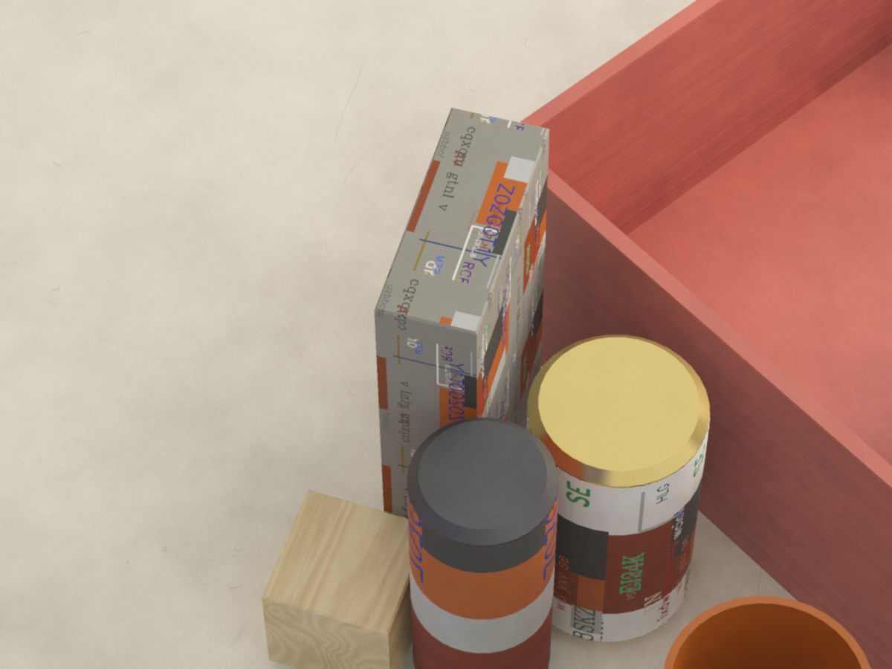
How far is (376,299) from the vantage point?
1.176 m

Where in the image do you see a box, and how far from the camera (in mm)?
(463,291), 955 mm

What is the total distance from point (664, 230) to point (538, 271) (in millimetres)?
154

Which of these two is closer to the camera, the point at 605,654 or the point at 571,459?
the point at 571,459

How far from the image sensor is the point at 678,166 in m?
1.183

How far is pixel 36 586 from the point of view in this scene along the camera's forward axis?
1097 mm

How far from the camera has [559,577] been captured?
1.048 meters

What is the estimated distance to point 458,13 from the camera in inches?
49.99

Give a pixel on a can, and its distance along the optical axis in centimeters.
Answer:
[482, 547], 95.6 centimeters

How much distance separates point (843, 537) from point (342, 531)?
7.41 inches

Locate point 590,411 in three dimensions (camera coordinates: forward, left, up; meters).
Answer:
(0.996, -0.052, -0.028)

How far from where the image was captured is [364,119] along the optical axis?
1.234 metres

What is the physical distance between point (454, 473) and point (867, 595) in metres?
0.179

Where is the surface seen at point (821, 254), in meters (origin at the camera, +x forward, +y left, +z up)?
(1.185, -0.160, 0.034)

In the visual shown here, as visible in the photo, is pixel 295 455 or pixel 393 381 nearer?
pixel 393 381

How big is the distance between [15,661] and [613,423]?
0.854ft

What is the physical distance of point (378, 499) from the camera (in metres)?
1.119

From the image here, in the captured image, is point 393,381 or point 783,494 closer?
point 393,381

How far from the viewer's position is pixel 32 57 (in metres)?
1.256
